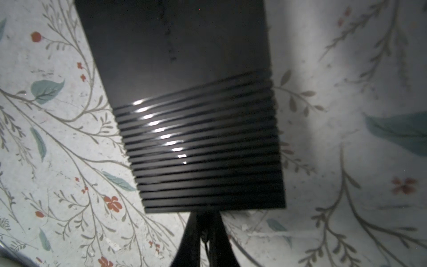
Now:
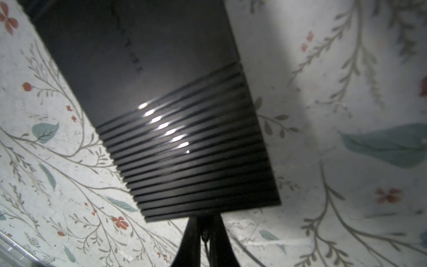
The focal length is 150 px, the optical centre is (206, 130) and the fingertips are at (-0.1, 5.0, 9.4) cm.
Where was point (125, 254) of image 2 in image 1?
[111, 242]
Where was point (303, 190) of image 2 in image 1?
[319, 175]
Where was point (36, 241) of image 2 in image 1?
[7, 222]
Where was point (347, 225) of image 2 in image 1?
[359, 217]
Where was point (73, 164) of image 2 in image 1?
[71, 131]
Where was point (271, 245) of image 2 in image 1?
[277, 237]
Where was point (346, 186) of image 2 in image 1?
[364, 173]
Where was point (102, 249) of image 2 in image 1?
[85, 235]
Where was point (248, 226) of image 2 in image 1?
[256, 214]
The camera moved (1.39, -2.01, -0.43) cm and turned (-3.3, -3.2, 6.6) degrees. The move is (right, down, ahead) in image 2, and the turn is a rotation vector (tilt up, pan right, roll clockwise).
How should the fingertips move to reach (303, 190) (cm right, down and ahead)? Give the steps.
In image 1: (319, 175)
Lens distortion: small
With the camera's turn undone = (319, 175) rotated by (3.3, 3.2, -6.6) degrees = (335, 153)
Parallax in y = 153 - 190 = -37 px
Pixels from centre = 153 - 130 = 23 px
Depth = (focal length * move down - pixels from centre * move ahead) / parallax = (150 * (-2.01) - 23 * (-0.43)) / (-37) = (-301.5 - (-9.89)) / (-37) = -291.61 / (-37) = 7.9 cm
Right of the camera = (x - centre x) * depth / focal length = (303 - 206) * 7.9 / 150 = 5.1 cm
Down from the camera = (y - centre y) * depth / focal length = (190 - 130) * 7.9 / 150 = 3.2 cm
Offset = (right, down, depth) - fingertips = (5.1, 3.2, 7.9) - (-0.1, 5.0, 9.4) = (5.2, -1.8, -1.5) cm
If I closed now, would that point be between the fingertips? no
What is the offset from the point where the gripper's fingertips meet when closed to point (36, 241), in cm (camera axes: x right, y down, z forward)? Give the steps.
In image 1: (7, 222)
Lens distortion: small, but non-square pixels can throw off triangulation
Estimated depth ≈ 18.1 cm
Right of the camera ≈ -20.5 cm
Down from the camera ≈ 12.7 cm
Offset = (right, down, depth) - fingertips = (-20.5, 12.7, 18.1) - (-0.1, 5.0, 9.4) = (-20.4, 7.7, 8.7) cm
If I closed now, would that point be between the fingertips? no
